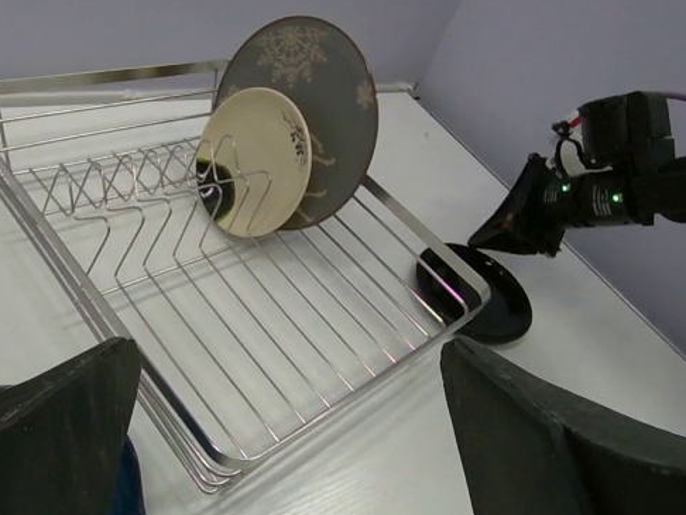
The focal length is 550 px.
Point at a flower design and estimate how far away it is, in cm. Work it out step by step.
Location: (294, 50)
Edges: (289, 86), (292, 26)
Span in the image = sqrt((292 - 289)^2 + (86 - 26)^2) = 60 px
Physical span: about 5.7 cm
Distance from the camera = focal length * physical span / span in the image = 550 * 5.7 / 60 = 52.2 cm
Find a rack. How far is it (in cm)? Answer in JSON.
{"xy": [266, 333], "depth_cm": 52.8}
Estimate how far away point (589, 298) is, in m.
0.747
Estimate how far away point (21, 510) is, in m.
0.090
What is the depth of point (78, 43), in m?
0.648
